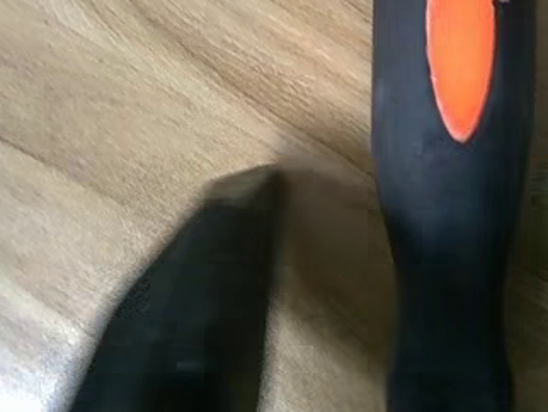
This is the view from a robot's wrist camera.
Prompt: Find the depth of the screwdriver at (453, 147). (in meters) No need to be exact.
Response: Roughly 0.09 meters from the viewpoint.

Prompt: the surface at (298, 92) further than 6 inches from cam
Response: no

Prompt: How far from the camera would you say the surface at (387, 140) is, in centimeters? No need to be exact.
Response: 9 centimeters, roughly.

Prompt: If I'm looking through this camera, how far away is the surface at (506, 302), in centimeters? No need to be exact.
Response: About 10 centimeters from the camera.

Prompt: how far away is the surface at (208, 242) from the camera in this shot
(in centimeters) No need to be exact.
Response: I'd estimate 8 centimeters.

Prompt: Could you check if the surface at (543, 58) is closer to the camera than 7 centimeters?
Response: no

